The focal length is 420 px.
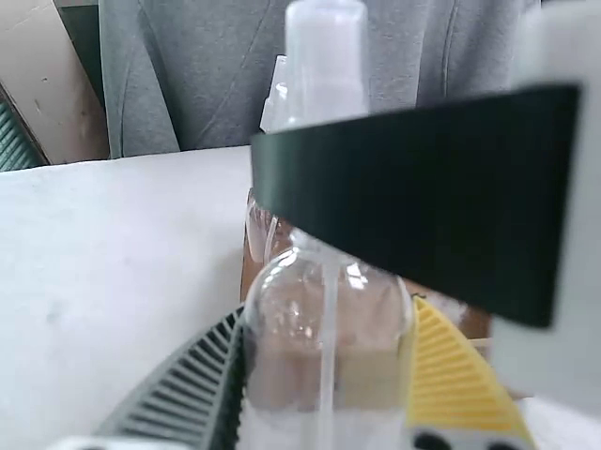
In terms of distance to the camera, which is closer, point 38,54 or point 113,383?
point 113,383

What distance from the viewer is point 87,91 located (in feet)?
4.60

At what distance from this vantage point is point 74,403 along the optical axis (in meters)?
0.24

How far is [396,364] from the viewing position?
101mm

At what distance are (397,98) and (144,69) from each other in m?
0.30

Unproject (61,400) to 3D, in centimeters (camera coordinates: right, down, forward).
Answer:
(-13.5, 9.8, 24.0)

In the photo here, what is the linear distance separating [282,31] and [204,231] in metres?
0.25

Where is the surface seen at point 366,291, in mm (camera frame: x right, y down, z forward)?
(16, 15, 101)

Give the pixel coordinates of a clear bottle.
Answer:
(324,348)

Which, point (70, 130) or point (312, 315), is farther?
point (70, 130)

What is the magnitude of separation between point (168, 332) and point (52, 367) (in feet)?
0.23

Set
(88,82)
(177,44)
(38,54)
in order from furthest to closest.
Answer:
(88,82) > (38,54) > (177,44)

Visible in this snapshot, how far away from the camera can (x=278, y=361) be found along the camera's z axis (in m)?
0.10

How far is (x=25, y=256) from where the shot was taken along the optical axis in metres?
0.34

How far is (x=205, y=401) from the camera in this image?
3.30 inches

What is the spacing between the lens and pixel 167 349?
0.870 feet

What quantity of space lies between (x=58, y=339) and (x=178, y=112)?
0.34 meters

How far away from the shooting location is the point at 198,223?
1.216ft
